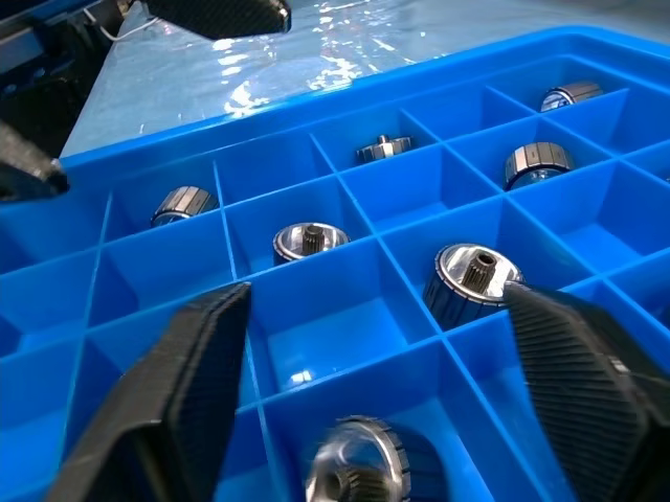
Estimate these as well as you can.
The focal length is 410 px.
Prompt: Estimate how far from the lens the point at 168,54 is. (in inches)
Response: 21.9 inches

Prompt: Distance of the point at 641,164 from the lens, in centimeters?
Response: 17.7 centimeters

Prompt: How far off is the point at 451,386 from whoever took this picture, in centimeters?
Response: 12.3 centimeters

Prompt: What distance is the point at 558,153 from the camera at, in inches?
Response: 7.2 inches

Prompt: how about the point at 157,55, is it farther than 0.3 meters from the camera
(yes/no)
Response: yes

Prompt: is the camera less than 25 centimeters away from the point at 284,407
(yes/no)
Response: yes

